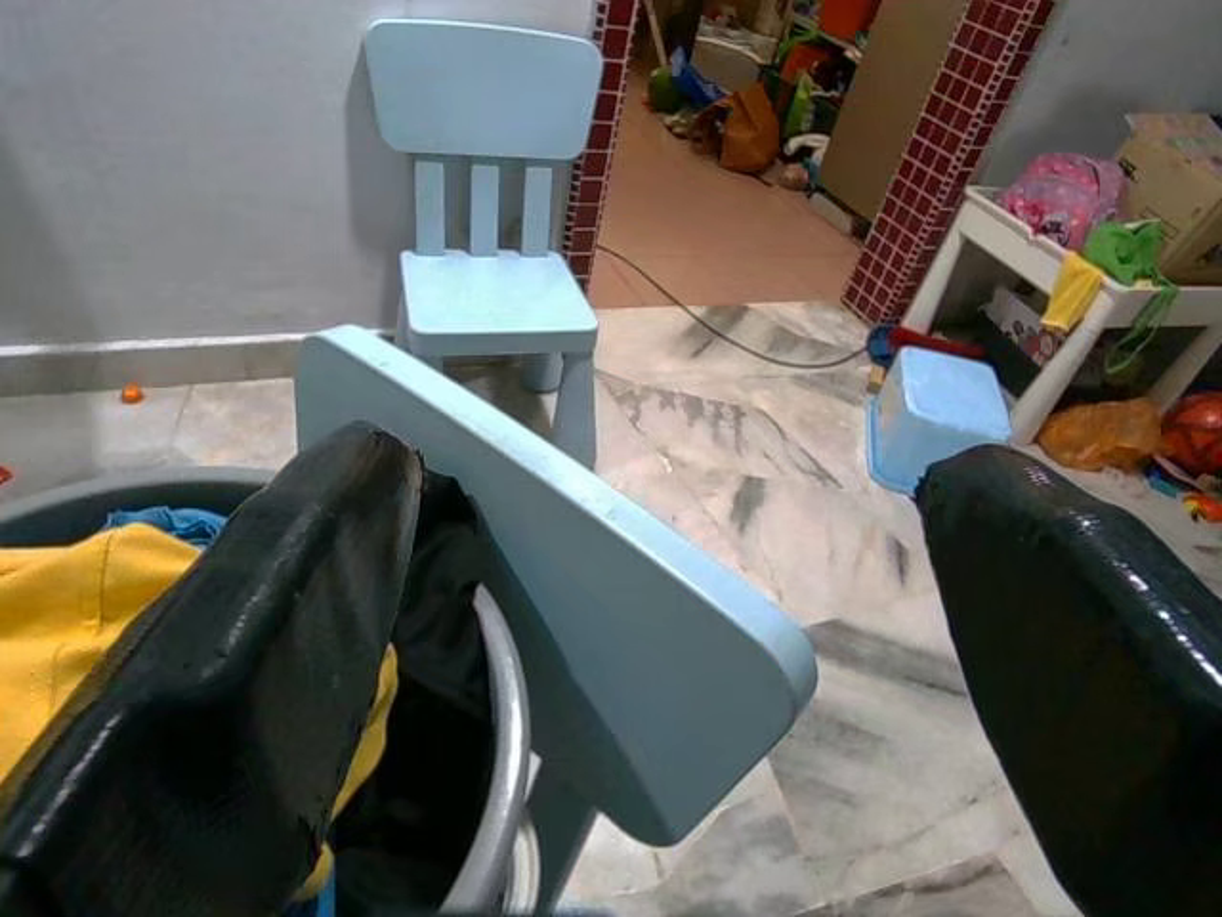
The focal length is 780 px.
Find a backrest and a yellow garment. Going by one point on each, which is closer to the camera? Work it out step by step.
Backrest: pixel (669, 673), depth ≈ 39.7 cm
Yellow garment: pixel (1079, 277), depth ≈ 149.7 cm
Depths: 39.7 < 149.7
Closer: backrest
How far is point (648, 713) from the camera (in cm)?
41.4
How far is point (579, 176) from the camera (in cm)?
137.5
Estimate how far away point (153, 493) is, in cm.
42.8
